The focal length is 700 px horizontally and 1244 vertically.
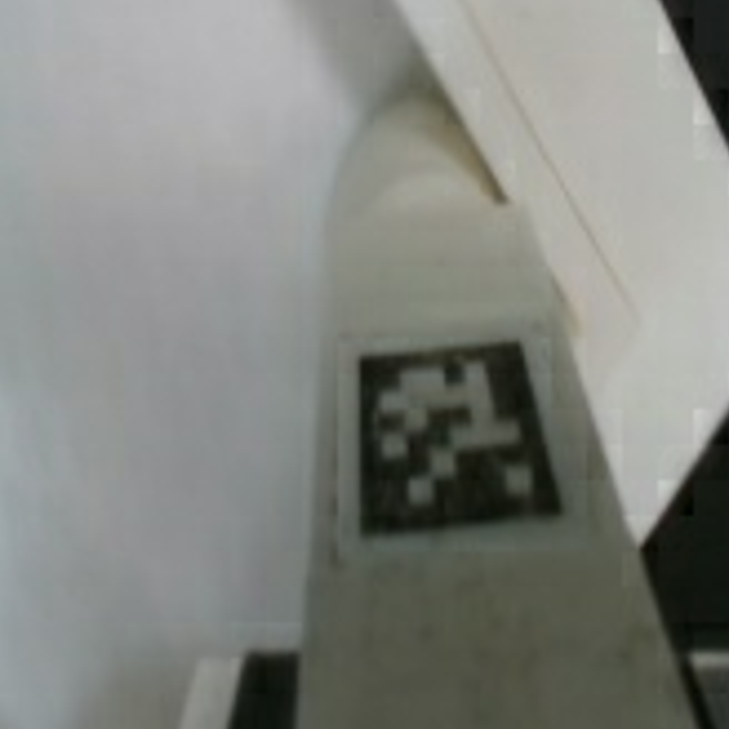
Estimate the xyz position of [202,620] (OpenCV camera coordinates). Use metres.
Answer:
(-0.036, 0.032, 0.162)

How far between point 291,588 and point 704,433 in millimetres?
89

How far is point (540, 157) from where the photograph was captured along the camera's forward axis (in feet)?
0.37

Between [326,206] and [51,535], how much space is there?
7.2 centimetres

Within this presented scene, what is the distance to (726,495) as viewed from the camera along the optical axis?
0.16 metres

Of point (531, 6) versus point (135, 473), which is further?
point (135, 473)

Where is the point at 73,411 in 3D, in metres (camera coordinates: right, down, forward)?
(-0.059, 0.005, 0.148)

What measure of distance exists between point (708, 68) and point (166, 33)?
10.5cm

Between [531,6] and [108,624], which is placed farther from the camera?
[108,624]

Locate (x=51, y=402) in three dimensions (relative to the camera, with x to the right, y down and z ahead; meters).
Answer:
(-0.063, 0.004, 0.147)

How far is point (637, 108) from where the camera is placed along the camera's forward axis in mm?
110

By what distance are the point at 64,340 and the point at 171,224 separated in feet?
0.08

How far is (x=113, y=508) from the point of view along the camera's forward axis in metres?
0.15

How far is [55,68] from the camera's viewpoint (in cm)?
13.1

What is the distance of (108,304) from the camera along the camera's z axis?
14.3cm

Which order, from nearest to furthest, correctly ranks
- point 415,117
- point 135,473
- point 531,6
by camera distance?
1. point 531,6
2. point 415,117
3. point 135,473

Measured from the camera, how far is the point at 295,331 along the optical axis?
14.6cm

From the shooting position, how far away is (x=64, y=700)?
165 mm

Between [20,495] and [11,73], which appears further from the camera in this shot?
[20,495]

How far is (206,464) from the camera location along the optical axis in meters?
0.15

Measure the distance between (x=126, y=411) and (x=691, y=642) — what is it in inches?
5.36

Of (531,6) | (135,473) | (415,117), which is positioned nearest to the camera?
(531,6)

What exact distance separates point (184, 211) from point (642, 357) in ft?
0.29
